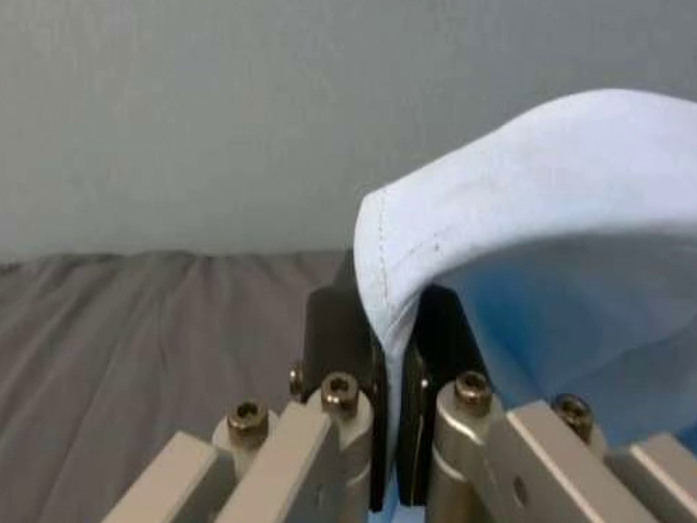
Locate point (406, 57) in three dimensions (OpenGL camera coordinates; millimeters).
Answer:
(55, 147, -448)

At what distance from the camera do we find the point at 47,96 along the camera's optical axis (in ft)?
1.69

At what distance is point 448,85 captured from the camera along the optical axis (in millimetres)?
456

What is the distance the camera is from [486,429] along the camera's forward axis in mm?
88

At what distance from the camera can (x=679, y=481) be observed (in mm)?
68

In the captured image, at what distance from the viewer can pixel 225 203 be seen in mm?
558

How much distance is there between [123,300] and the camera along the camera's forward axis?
0.53 m

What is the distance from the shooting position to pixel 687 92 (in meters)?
0.43

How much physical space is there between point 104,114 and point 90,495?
320mm

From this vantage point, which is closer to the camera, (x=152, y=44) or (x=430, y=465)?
(x=430, y=465)

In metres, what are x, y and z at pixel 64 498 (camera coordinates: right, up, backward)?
(-0.235, -0.146, -0.360)

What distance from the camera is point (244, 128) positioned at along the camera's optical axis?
0.51 meters

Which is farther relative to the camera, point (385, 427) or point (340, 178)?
point (340, 178)

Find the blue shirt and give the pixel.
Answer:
(614,224)

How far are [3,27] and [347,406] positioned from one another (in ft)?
1.90

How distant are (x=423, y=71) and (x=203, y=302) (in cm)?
30.4

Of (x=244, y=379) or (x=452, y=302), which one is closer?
(x=452, y=302)

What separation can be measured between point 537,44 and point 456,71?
7.2cm
